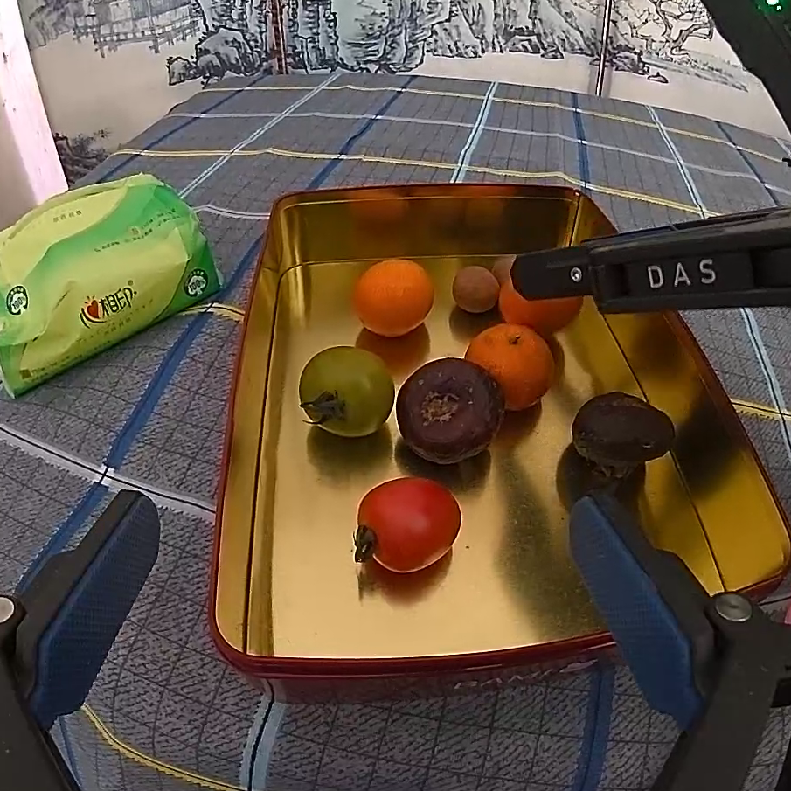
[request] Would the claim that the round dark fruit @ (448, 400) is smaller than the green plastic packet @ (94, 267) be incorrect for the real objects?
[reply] no
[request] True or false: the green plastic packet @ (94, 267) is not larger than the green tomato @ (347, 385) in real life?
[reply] false
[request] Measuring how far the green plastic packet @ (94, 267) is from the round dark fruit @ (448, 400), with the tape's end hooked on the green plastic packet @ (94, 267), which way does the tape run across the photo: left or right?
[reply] right
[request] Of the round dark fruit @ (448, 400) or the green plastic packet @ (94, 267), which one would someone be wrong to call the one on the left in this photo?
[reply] the round dark fruit
